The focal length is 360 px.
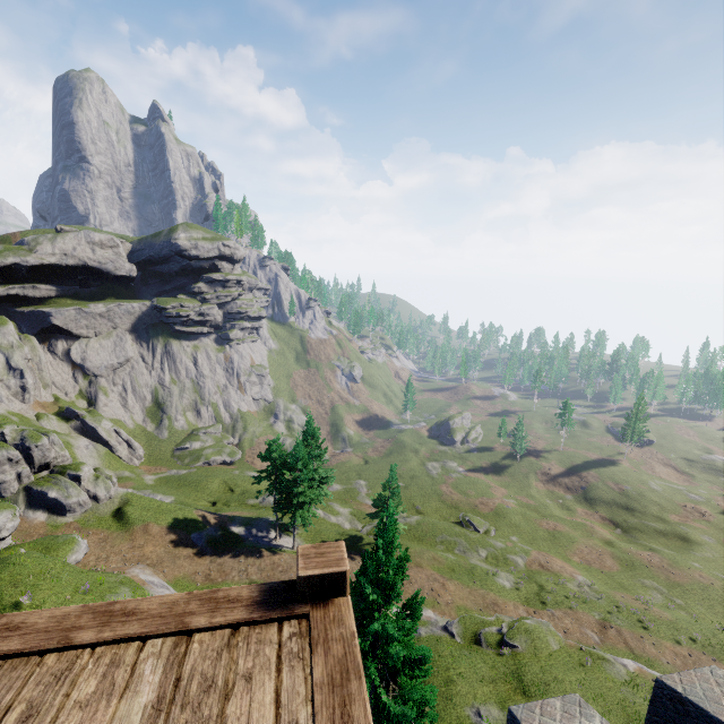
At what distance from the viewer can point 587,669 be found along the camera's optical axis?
24922 mm

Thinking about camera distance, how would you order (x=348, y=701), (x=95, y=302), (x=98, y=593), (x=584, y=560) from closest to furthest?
(x=348, y=701)
(x=98, y=593)
(x=584, y=560)
(x=95, y=302)

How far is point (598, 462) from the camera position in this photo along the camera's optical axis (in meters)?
78.0

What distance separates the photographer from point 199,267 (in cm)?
7669

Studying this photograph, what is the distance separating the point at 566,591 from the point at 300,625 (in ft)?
162

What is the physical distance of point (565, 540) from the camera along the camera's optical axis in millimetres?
52812

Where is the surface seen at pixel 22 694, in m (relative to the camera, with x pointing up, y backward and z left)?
(-1.61, -1.75, 1.64)

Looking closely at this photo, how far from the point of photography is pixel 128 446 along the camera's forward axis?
59312 millimetres

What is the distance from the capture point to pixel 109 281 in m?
69.6

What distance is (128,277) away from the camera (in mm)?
69750

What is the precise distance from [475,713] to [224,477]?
158ft

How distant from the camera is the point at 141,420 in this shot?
6750 cm

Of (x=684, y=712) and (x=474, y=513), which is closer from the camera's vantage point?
(x=684, y=712)

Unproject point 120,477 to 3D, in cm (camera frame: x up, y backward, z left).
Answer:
(-1710, -5338, 3561)

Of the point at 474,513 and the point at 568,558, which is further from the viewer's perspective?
the point at 474,513

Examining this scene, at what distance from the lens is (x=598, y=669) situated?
987 inches

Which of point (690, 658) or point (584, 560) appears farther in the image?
point (584, 560)

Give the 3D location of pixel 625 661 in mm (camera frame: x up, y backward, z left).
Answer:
(-21620, -26156, -19004)

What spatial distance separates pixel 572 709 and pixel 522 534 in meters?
55.1

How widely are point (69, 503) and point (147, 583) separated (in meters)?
15.9

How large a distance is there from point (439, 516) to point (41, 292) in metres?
77.8

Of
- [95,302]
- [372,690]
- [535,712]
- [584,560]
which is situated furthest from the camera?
[95,302]

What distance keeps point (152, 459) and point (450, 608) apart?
53.8 metres
